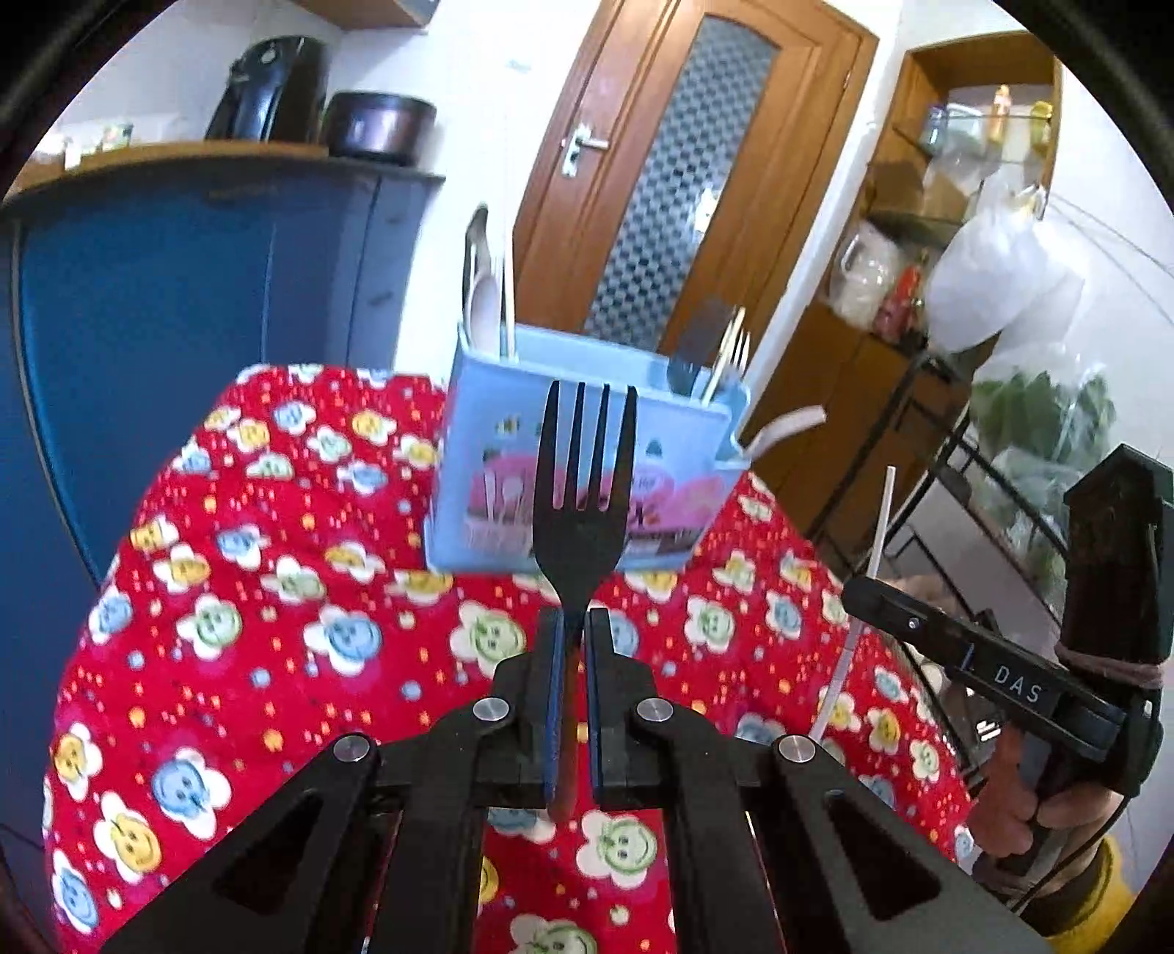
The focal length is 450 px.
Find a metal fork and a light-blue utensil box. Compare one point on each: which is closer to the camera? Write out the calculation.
Metal fork: pixel (577, 538), depth ≈ 13.0 cm
Light-blue utensil box: pixel (690, 461), depth ≈ 25.3 cm
Compare the depths: 13.0 < 25.3
Closer to the camera: metal fork
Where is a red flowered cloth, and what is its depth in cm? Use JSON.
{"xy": [271, 614], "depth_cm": 18.6}
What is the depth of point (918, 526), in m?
0.625
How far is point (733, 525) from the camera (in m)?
0.413
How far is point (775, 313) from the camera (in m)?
1.316
